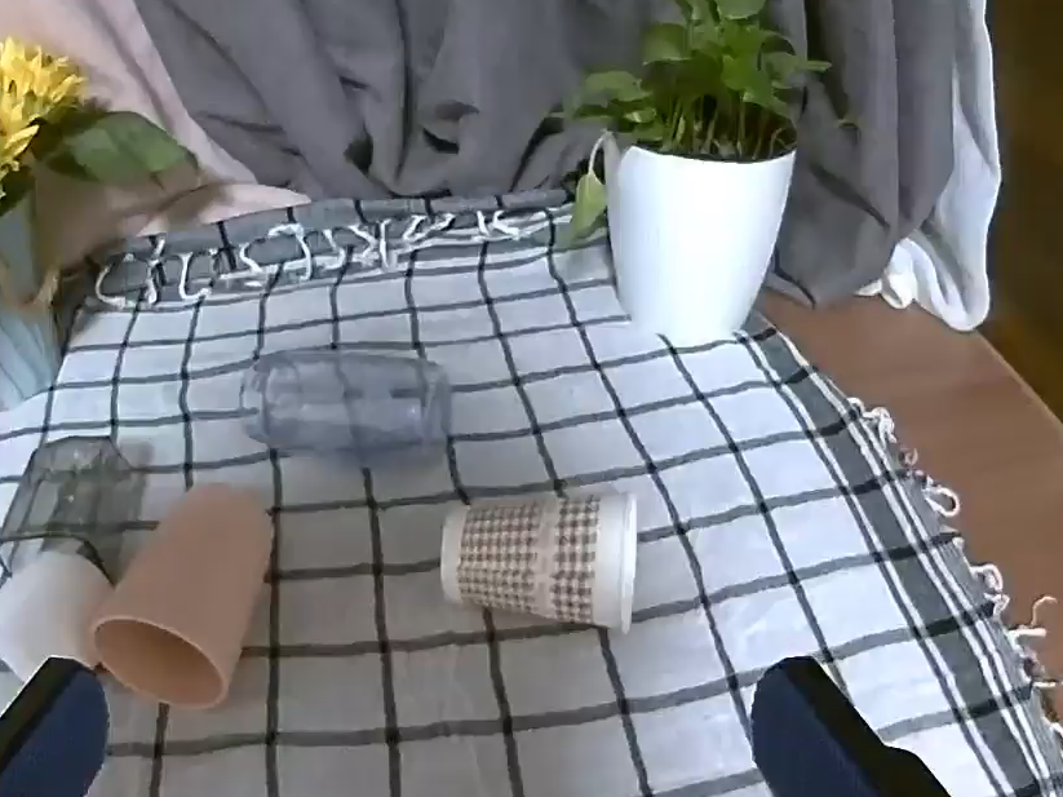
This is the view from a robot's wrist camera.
Prompt: If you tore the picture into two strips with a vertical tear separating the tan cup at pixel <184, 597> from the white potted plant at pixel <698, 194>, which strip would the tan cup at pixel <184, 597> be on, the right or left strip?
Response: left

Prompt: Trimming the image from the bottom edge upward, which of the white potted plant at pixel <698, 194> or the white cup at pixel <32, 607> stays visible longer?
Response: the white potted plant

Prompt: To tow the white cup at pixel <32, 607> over to the white potted plant at pixel <698, 194>, which way should the robot drag it, right or left?
Response: right

Prompt: Suppose two grippers wait at opposite side edges of the image. Which one, right or left, has the shorter reach to the white cup at pixel <32, 607>?
Response: left

Prompt: Turn the image a quarter turn counterclockwise. Which of the white cup at pixel <32, 607> or the white potted plant at pixel <698, 194> would then be further left?
Response: the white potted plant

